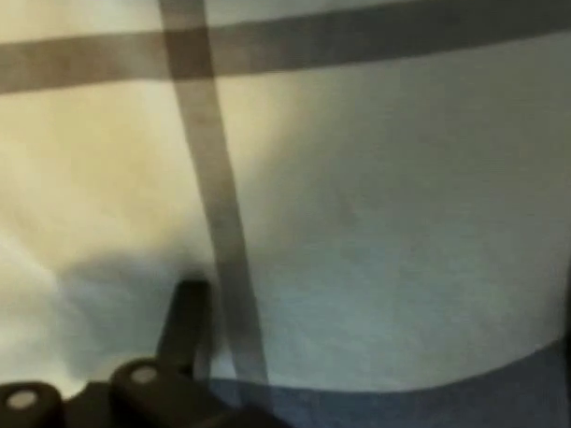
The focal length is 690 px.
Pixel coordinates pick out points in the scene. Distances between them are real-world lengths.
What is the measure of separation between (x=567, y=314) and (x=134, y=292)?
0.100 meters

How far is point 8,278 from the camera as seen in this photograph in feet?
0.505

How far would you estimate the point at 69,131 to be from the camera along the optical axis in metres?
0.138

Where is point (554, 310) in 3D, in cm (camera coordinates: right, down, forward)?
(6.1, 2.2, 15.8)

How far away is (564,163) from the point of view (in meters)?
0.141

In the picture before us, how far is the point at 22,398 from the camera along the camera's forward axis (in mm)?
104

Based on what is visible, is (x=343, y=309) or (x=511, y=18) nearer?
(x=511, y=18)

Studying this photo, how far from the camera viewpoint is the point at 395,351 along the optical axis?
0.161 m

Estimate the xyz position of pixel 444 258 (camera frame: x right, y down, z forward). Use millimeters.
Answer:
(34, 10, 149)

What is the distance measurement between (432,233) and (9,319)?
0.099 meters

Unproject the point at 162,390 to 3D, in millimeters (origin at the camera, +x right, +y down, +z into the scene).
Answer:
(-20, 28, 109)

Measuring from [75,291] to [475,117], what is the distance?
9.4 cm

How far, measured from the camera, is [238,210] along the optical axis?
14.5cm

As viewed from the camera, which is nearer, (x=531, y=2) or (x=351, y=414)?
(x=531, y=2)

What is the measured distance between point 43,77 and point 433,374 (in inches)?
4.30

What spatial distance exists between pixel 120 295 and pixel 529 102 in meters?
0.096

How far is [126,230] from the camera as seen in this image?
5.81 inches

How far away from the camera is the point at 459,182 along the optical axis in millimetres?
141

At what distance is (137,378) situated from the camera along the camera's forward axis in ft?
0.368

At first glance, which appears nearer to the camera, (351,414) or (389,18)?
(389,18)

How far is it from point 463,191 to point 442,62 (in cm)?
2.8
